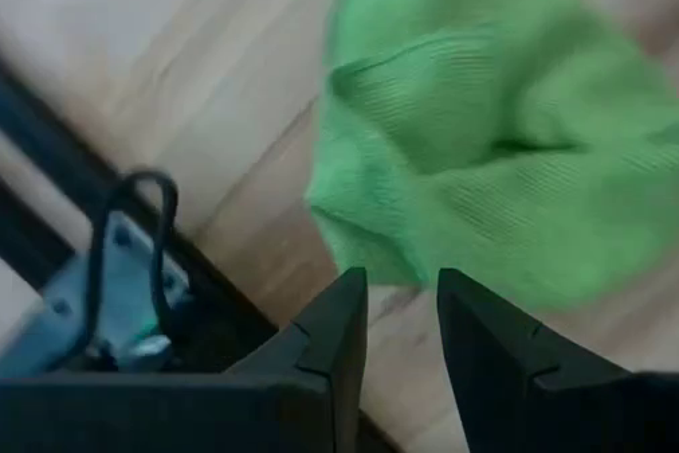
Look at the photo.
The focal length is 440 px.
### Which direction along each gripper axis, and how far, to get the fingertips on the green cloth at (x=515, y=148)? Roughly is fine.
right 5 centimeters, up 2 centimeters and forward 8 centimeters

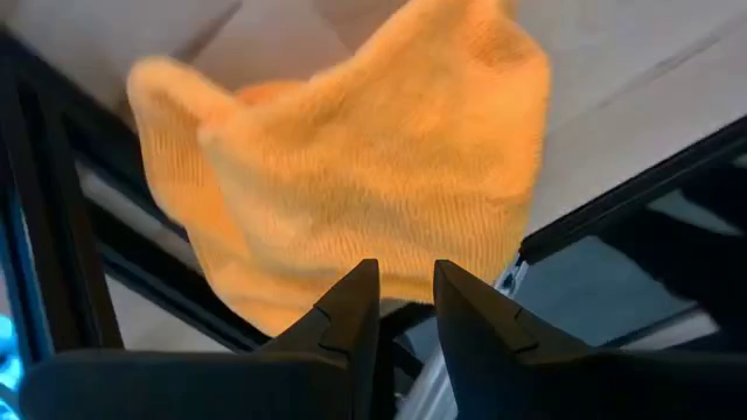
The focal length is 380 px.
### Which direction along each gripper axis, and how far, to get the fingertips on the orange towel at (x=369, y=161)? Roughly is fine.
left 1 centimeter, up 3 centimeters and forward 3 centimeters

